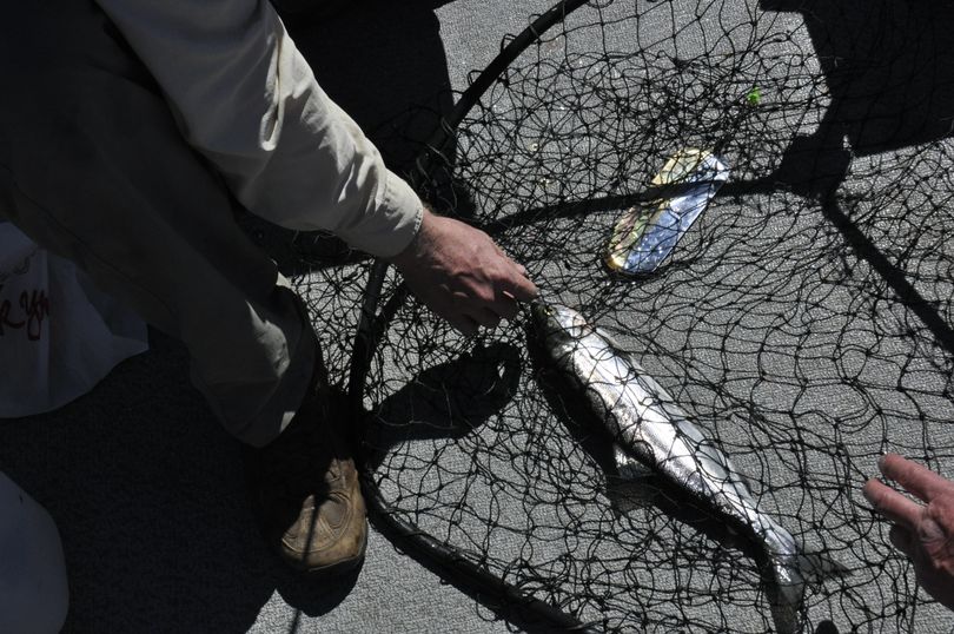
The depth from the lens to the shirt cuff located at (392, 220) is 153 cm.
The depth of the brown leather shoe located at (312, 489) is 175 cm.
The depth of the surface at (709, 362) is 185 cm.
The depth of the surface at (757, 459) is 180 cm.
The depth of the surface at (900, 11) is 205 cm.
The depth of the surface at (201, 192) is 147 cm.
